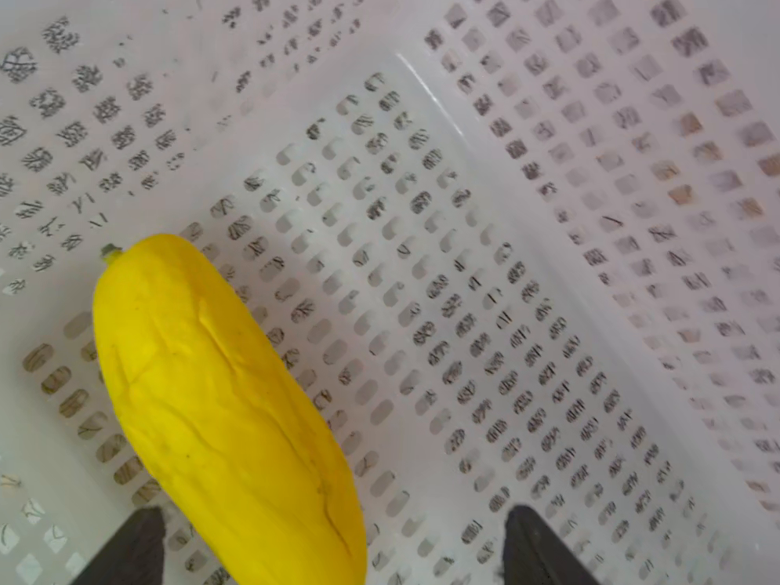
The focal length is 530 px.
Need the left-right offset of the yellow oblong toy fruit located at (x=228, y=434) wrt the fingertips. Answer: Just about 2.6 cm left.
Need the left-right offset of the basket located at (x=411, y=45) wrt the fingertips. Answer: Just about 3.6 cm right.
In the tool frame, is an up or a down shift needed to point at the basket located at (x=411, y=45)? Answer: It's up.
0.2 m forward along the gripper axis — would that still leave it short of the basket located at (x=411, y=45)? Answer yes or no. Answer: no
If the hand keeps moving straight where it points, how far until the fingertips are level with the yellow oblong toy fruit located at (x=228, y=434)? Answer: 4.3 cm ahead.
